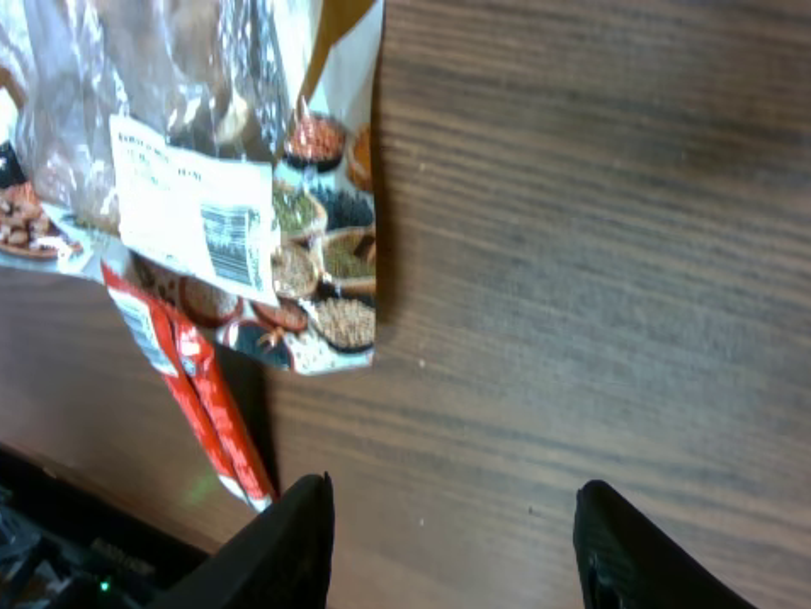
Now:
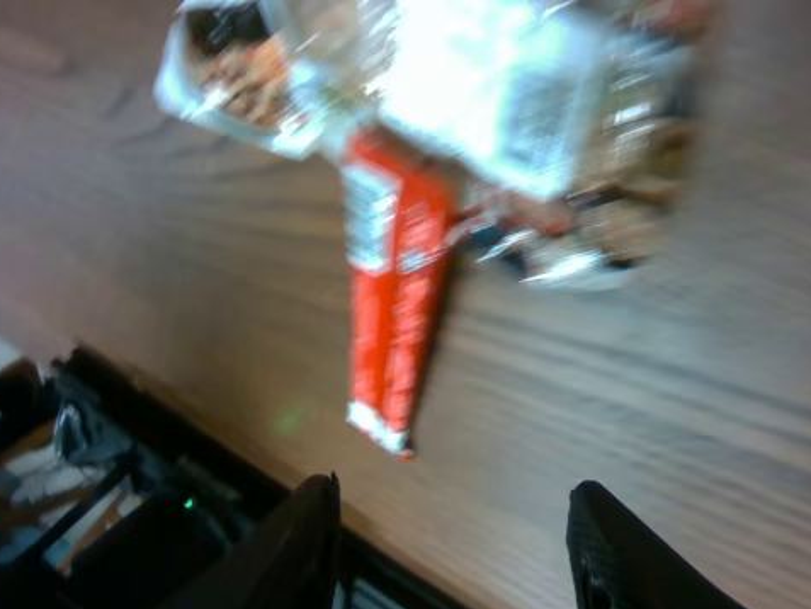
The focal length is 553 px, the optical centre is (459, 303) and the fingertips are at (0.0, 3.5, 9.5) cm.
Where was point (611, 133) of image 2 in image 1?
[302, 245]
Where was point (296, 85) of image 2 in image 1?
[56, 220]
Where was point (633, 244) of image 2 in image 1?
[360, 330]
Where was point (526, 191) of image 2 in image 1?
[256, 299]
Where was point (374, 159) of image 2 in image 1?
[125, 285]
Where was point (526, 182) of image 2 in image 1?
[252, 293]
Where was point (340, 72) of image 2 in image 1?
[80, 214]
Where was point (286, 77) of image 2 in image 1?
[46, 213]
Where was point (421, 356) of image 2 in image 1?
[239, 437]
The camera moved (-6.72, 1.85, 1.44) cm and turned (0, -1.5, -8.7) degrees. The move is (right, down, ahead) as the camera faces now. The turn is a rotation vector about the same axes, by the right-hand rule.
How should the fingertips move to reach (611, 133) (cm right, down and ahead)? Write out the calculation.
Match in image 1: (302, 245)
Lens distortion: small
With the camera's turn undone = (302, 245) rotated by (0, 1.5, 8.7) degrees = (328, 224)
Shift in x = 328 - 611 = -283 px
Pixels from centre = 328 - 459 = -131 px
Depth = (focal length · move right - pixels from centre · move ahead) / shift = (553 · (-6.72) - (-131) · 1.44) / (-283) = (-3716.16 - (-188.64)) / (-283) = -3527.52 / (-283) = 12.5 cm
Right of the camera = (x - centre x) · depth / focal length = (611 - 459) · 12.5 / 553 = 3.4 cm
Down from the camera = (y - centre y) · depth / focal length = (133 - 303) · 12.5 / 553 = -3.8 cm
From the fingertips = (right, down, depth) - fingertips = (3.4, -3.8, 12.5) - (0.0, 3.5, 9.5) = (3.4, -7.3, 3.0) cm
If I closed now, would that point be between the fingertips? no
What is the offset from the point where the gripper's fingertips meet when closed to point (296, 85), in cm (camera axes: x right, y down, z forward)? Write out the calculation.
Match in image 1: (56, 220)
Lens distortion: small
With the camera's turn undone = (56, 220) rotated by (0, 1.5, 8.7) degrees = (94, 164)
Shift in x = 94 - 296 = -202 px
Pixels from centre = 94 - 459 = -365 px
Depth = (focal length · move right - pixels from centre · move ahead) / shift = (553 · (-6.72) - (-365) · 1.44) / (-202) = (-3716.16 - (-525.6)) / (-202) = -3190.56 / (-202) = 15.8 cm
Right of the camera = (x - centre x) · depth / focal length = (296 - 459) · 15.8 / 553 = -4.7 cm
Down from the camera = (y - centre y) · depth / focal length = (85 - 303) · 15.8 / 553 = -6.2 cm
From the fingertips = (right, down, depth) - fingertips = (-4.7, -6.2, 15.8) - (0.0, 3.5, 9.5) = (-4.7, -9.7, 6.3) cm
If I closed now, would that point be between the fingertips? no
